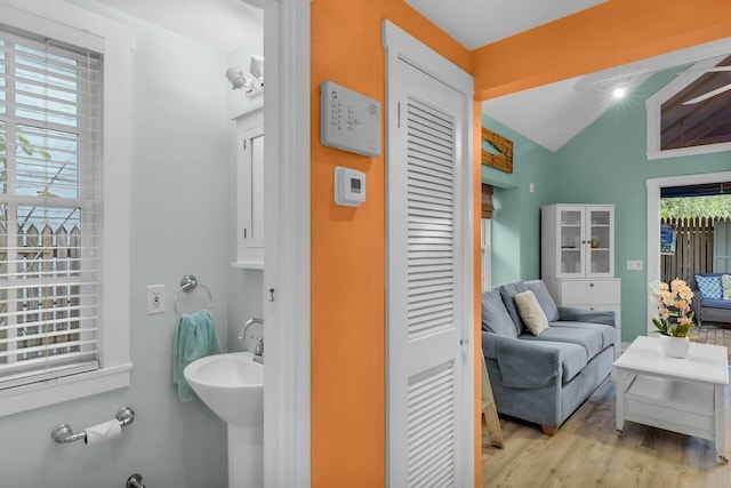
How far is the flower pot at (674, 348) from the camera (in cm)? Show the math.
Opposite edges: (661, 344), (689, 344)
Physical span ≈ 21.1 cm
Apparent span = 689 - 661 = 28 px
Focal length ≈ 420 px
Depth = focal length × physical span / apparent span = 420 × 21.1 / 28 = 316.5 cm
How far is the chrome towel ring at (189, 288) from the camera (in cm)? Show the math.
Opposite edges: (182, 277), (182, 315)
Physical span ≈ 18.5 cm
Apparent span = 315 - 277 = 38 px
Depth = focal length × physical span / apparent span = 420 × 18.5 / 38 = 204.5 cm
